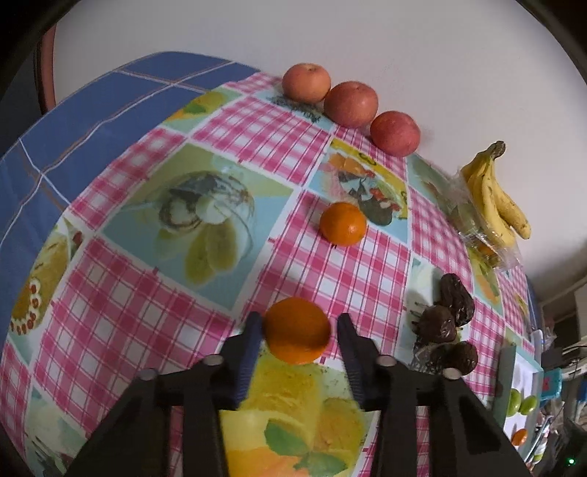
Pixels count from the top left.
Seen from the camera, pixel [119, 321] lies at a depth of 4.0 inches.
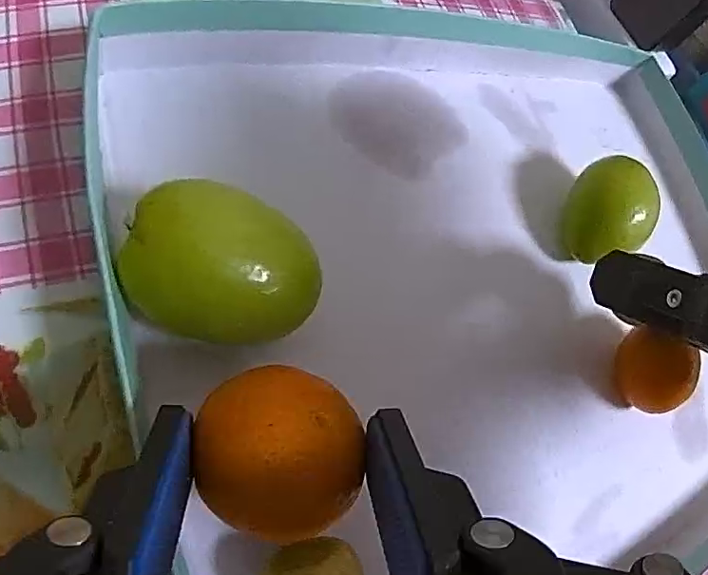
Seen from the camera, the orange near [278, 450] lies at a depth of 4.2 inches.
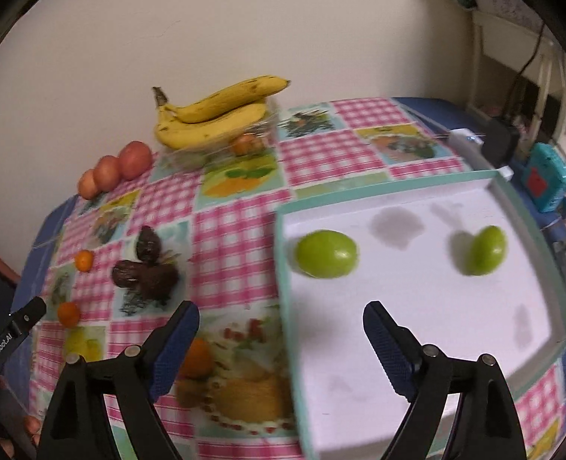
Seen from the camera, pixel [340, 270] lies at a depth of 6.9 inches.
